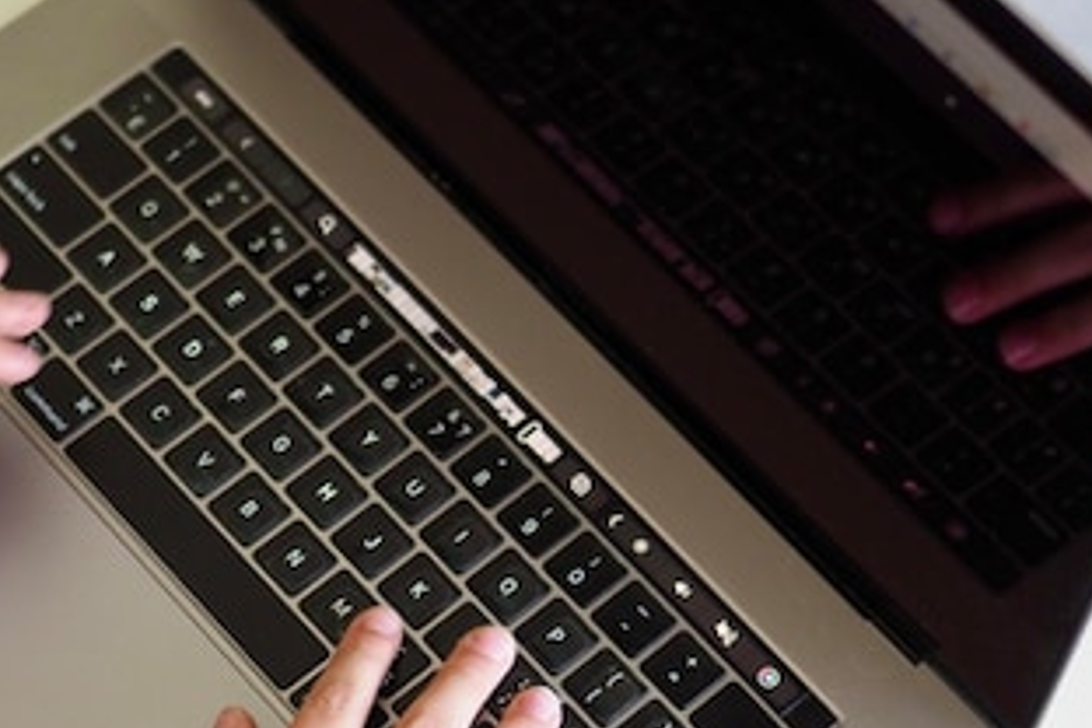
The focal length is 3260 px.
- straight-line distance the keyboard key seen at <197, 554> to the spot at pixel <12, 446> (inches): 2.5
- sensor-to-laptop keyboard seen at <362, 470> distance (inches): 35.5
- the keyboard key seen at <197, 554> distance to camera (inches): 35.1
